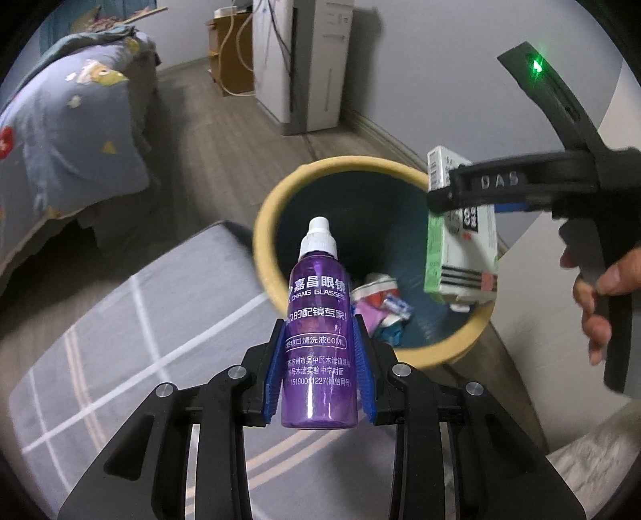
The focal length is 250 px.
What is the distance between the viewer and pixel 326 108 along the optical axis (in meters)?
0.79

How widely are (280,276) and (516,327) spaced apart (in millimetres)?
512

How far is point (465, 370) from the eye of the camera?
413mm

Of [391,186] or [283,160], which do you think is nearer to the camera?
[391,186]

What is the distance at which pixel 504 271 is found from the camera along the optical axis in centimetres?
40.3

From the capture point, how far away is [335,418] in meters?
0.08

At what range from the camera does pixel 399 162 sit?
2.430ft

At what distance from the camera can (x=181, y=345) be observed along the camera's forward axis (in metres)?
0.19

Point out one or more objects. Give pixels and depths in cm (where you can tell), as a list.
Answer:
- bed [72,152]
- yellow-rimmed bin [277,224]: 23.8 cm
- purple bottle [319,344]: 9.8 cm

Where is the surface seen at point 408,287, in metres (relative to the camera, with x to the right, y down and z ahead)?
(0.155, 0.041, 0.415)

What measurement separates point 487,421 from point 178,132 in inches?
47.35

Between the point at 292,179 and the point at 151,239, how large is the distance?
482mm

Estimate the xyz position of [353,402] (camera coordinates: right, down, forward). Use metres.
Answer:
(0.014, 0.058, 0.091)

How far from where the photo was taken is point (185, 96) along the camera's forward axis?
1.12m

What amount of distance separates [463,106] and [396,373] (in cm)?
66.1

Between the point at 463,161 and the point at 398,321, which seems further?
the point at 398,321

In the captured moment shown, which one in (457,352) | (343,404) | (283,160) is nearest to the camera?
(343,404)

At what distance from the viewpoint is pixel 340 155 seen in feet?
2.51
